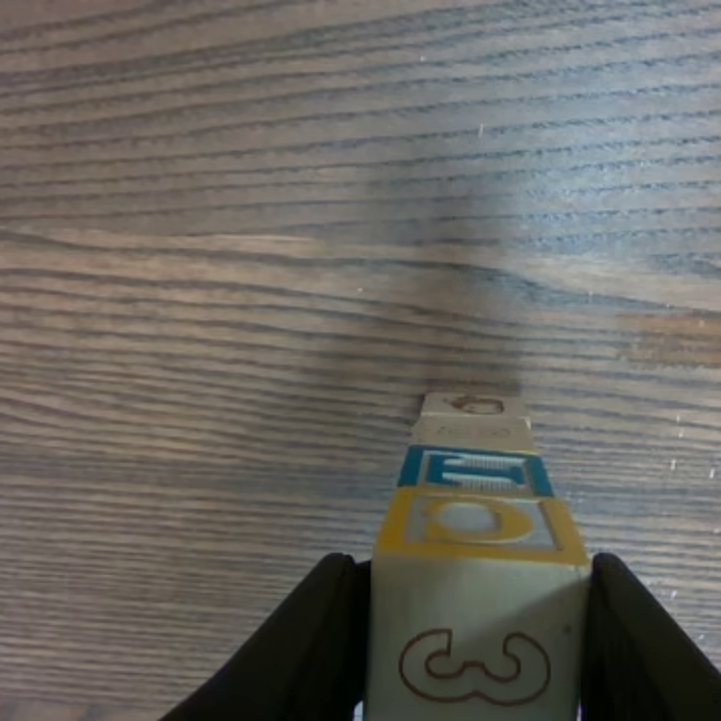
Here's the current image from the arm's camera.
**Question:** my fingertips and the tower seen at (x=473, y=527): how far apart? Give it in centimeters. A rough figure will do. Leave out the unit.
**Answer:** 1

